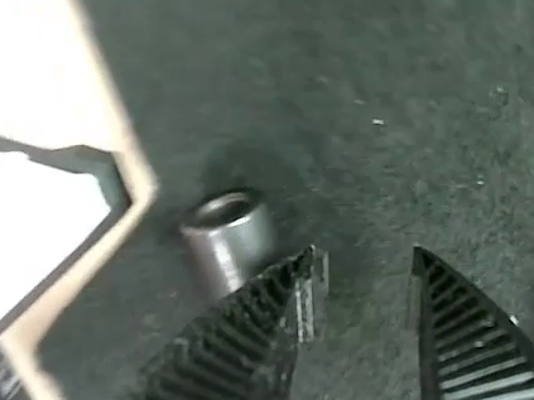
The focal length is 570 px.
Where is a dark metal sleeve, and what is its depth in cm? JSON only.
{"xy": [230, 235], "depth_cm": 13.8}
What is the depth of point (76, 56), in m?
0.128
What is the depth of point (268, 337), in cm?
10.2
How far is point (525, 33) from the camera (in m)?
0.125
